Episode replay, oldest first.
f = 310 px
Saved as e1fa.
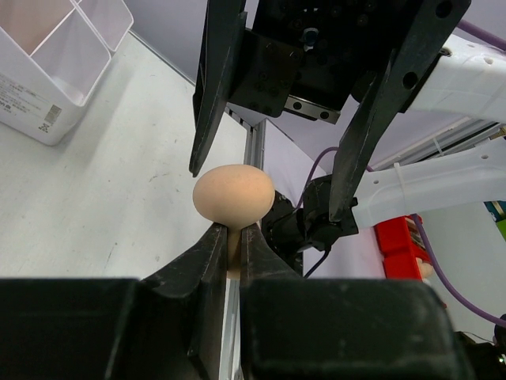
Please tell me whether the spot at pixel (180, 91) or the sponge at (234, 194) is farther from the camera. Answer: the spot at pixel (180, 91)
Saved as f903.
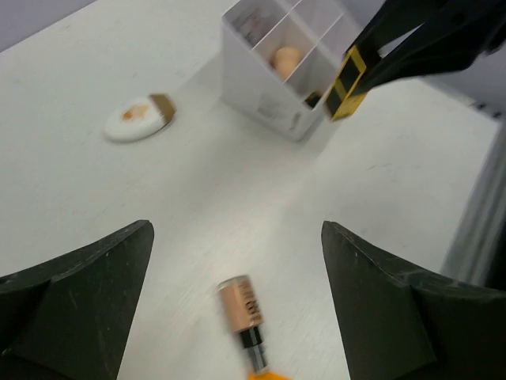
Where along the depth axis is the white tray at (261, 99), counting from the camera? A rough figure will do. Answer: 42 cm
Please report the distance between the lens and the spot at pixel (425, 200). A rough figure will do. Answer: 44 cm
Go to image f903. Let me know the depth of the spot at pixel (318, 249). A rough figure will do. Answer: 39 cm
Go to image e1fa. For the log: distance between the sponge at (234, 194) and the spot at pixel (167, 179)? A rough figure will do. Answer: 30 cm
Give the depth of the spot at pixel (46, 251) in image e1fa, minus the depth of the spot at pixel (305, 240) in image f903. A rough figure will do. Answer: -13 cm
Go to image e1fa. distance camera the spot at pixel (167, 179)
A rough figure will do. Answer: 41 cm
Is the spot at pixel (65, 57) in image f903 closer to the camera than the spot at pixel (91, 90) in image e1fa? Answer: no
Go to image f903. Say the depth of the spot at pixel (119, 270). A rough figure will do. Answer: 11 cm
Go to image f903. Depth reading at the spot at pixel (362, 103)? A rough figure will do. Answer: 51 cm
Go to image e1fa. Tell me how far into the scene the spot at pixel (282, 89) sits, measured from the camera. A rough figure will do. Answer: 20 cm
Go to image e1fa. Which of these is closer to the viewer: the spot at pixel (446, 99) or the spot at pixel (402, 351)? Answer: the spot at pixel (402, 351)
